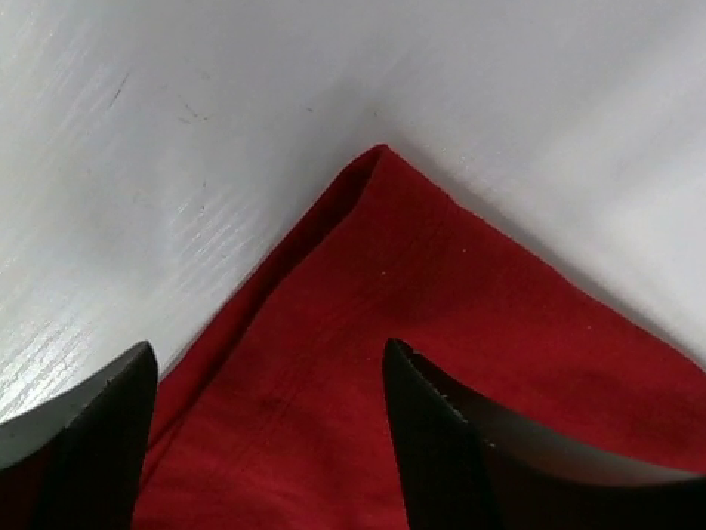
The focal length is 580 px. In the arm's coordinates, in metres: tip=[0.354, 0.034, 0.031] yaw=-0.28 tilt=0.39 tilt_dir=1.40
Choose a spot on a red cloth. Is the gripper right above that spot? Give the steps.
Red cloth: pixel (271, 529)
Spot straight below the gripper: (271, 312)
Gap right in the picture ~ 0.000 m
Gap up in the picture ~ -0.087 m
Picture right, in the arm's axes = (cos(yaw), sin(yaw)) = (cos(-0.28), sin(-0.28)) = (0.961, -0.276)
Picture up, in the arm's axes = (-sin(yaw), cos(yaw)) = (0.276, 0.961)
Move = gap right * picture right + gap up * picture up = 0.000 * (0.961, -0.276) + (-0.087) * (0.276, 0.961) = (-0.024, -0.084) m
Target = tip + move = (0.354, 0.034) + (-0.024, -0.084) = (0.330, -0.050) m
Distance to move = sqrt((-0.024)**2 + (-0.084)**2) = 0.087 m
Lined up (within 0.02 m)? 0.087 >= 0.02, so no
